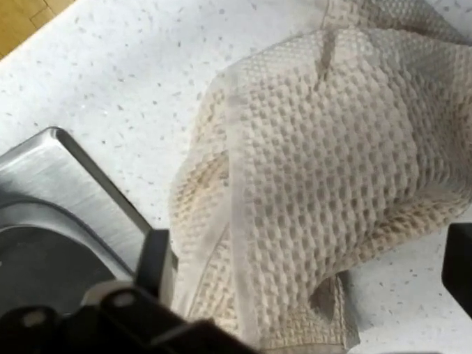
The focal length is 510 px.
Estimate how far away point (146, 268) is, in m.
0.133
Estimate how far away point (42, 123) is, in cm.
28.9
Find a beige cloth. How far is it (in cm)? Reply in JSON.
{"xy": [376, 118], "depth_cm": 19.1}
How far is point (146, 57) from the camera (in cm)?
26.1
